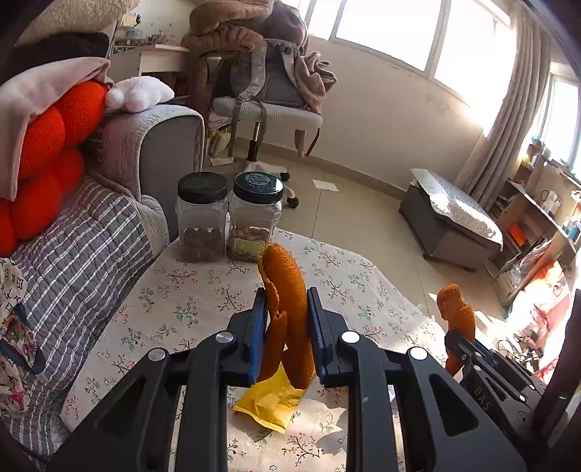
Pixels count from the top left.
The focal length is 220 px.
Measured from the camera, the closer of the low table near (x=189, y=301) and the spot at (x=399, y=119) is the low table near (x=189, y=301).
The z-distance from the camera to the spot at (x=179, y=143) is 0.39 metres.
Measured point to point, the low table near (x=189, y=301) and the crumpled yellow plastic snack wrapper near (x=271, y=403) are 0.21 metres apart.
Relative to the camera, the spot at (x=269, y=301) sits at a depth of 0.11 metres.
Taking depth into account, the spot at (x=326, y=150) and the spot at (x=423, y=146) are 0.80 metres apart.
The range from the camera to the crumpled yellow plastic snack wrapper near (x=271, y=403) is 0.24 metres.
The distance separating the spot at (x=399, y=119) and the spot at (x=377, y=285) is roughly 1.48 metres.
